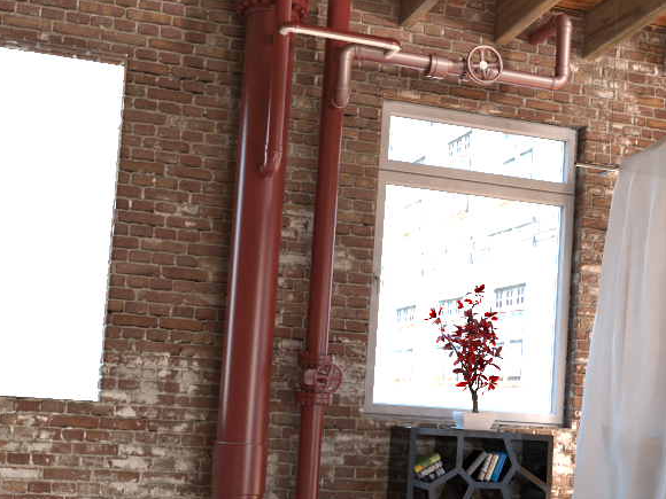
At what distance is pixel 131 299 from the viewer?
17.1 feet

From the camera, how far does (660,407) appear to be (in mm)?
4123

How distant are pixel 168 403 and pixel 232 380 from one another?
0.41 meters

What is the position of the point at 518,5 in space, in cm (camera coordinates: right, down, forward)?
(102, -135, 575)

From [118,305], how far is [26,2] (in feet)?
5.25

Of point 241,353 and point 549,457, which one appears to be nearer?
point 241,353

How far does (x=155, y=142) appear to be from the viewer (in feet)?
17.5

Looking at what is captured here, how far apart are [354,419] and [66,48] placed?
2479 mm

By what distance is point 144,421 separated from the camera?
202 inches

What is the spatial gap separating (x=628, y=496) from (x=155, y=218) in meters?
2.72

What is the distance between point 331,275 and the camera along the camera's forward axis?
530cm

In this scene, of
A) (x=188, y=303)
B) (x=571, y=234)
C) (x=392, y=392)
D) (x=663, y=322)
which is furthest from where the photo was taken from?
(x=571, y=234)

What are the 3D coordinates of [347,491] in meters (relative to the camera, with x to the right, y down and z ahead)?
(0.08, 1.32, 5.42)

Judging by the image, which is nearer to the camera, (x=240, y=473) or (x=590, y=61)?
(x=240, y=473)

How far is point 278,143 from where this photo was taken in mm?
5048

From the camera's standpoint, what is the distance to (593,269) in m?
6.02

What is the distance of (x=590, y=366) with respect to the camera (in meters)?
4.48

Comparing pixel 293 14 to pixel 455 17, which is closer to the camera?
pixel 293 14

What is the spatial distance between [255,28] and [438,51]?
116 cm

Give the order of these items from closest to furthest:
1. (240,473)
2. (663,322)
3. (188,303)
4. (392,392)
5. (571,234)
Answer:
(663,322)
(240,473)
(188,303)
(392,392)
(571,234)

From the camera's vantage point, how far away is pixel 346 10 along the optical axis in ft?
18.0

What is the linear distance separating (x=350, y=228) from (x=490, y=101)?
3.79ft

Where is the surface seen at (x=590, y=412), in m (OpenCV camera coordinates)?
(1.14, 0.72, 4.43)
